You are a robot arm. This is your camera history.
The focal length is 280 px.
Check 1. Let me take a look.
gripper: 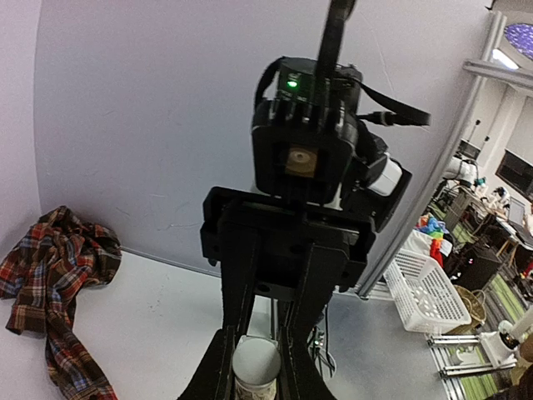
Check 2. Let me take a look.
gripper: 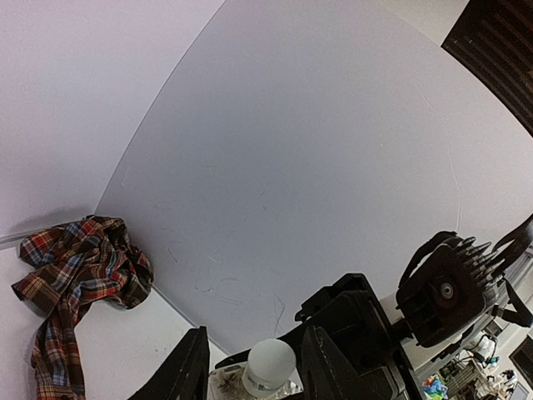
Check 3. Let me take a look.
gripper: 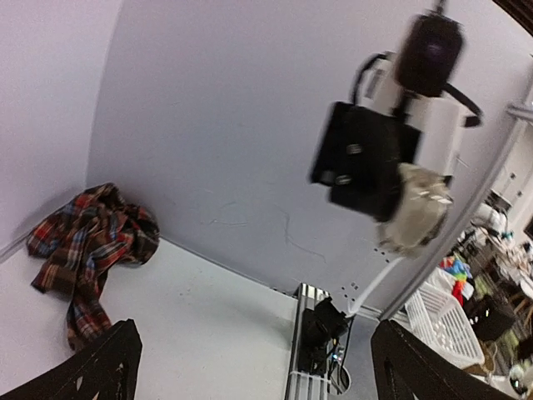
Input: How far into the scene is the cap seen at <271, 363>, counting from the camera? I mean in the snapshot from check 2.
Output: 8.0 centimeters, roughly.
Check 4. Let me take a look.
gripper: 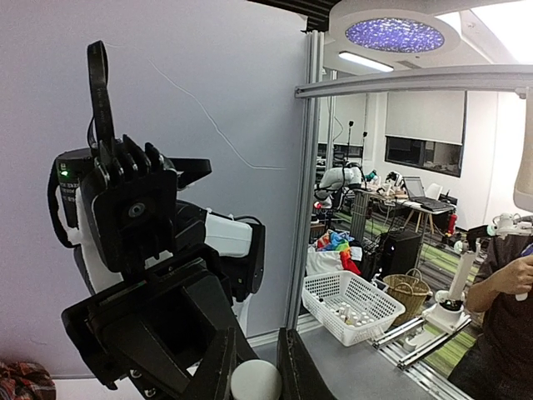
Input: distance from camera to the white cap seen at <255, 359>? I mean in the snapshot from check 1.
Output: About 7.5 centimeters from the camera.
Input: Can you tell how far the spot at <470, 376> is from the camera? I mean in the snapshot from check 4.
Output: 63.8 centimeters or so.
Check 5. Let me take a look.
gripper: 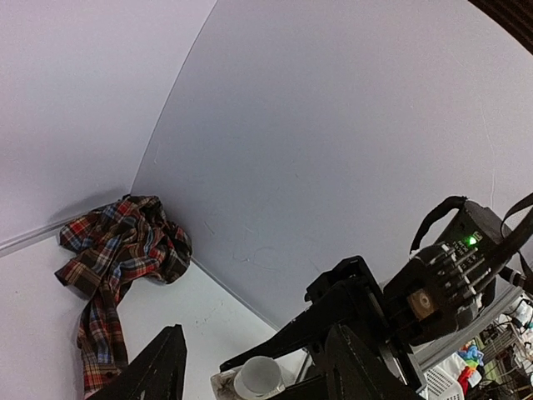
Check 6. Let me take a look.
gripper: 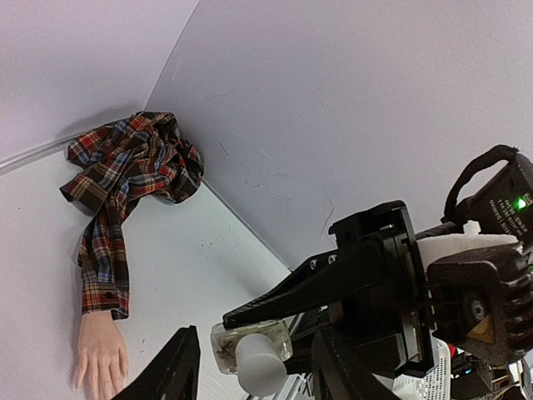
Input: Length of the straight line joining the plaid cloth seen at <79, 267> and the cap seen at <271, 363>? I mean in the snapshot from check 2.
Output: ~58.5 centimeters
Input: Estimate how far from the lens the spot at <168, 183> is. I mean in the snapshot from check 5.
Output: Somewhere near 81.1 centimeters.
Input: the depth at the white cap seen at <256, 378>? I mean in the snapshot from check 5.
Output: I'd estimate 11.4 centimeters.
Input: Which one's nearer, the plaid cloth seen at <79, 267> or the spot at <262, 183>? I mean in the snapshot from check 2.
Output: That would be the plaid cloth seen at <79, 267>.
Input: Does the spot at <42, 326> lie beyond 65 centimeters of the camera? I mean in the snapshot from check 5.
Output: No
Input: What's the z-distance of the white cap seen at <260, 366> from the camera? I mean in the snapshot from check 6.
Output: Somewhere near 8.0 centimeters.
